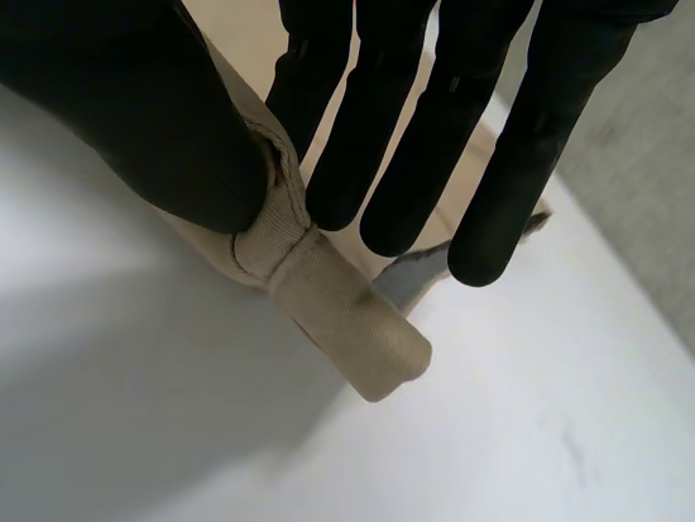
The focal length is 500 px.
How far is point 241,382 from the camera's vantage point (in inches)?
7.12

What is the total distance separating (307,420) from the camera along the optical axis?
0.19 m

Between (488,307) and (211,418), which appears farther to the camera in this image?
(488,307)

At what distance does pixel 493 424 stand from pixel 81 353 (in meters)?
0.20

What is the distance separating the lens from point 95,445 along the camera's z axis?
139 millimetres

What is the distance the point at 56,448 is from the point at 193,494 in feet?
0.14

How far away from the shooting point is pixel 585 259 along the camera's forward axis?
1.739 ft

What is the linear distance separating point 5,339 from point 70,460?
41mm

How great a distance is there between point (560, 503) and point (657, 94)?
19.80 inches

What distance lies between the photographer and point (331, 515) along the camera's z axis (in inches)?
6.89

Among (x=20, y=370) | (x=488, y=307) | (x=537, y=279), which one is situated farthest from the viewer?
(x=537, y=279)

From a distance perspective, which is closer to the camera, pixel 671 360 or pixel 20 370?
pixel 20 370

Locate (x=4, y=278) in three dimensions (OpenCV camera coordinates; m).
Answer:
(-0.107, 0.005, 0.149)

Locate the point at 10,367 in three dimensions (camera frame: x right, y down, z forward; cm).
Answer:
(-9.7, 3.0, 13.7)

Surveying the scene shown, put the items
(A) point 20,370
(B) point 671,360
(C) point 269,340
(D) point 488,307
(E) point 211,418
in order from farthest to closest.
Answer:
1. (B) point 671,360
2. (D) point 488,307
3. (C) point 269,340
4. (E) point 211,418
5. (A) point 20,370

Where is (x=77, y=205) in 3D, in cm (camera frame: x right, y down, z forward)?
(-9.9, -2.0, 17.8)

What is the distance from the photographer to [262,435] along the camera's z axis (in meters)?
0.17

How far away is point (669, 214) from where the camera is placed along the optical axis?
58.8 centimetres

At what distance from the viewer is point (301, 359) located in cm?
20.4

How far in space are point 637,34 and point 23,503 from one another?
2.264 ft

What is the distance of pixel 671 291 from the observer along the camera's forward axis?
0.60 meters

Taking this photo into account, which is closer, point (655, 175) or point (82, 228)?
point (82, 228)

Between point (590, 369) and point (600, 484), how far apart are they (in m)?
0.10
